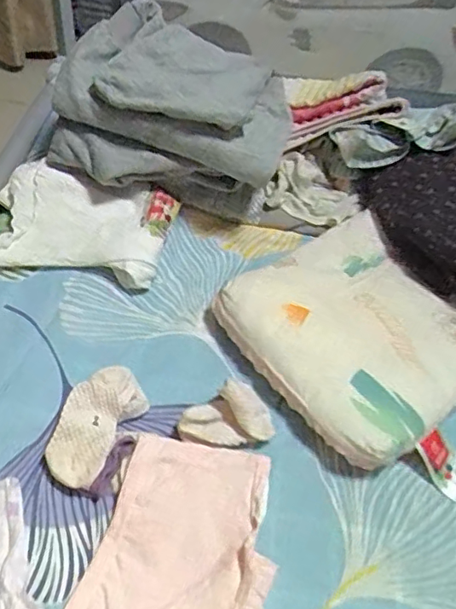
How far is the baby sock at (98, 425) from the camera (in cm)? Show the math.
Opposite edges: (131, 370), (52, 477)
Actual span ≈ 13.2 cm
Span in pixels = √((131 - 52)² + (477 - 370)²) = 133 px
Focal length ≈ 560 px
Distance = focal length × actual span / span in pixels = 560 × 13.2 / 133 = 55.6 cm
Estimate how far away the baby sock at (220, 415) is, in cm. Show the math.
Opposite edges: (176, 426), (273, 426)
Actual span ≈ 10.1 cm
Span in pixels = 273 - 176 = 97 px
Distance = focal length × actual span / span in pixels = 560 × 10.1 / 97 = 58.3 cm
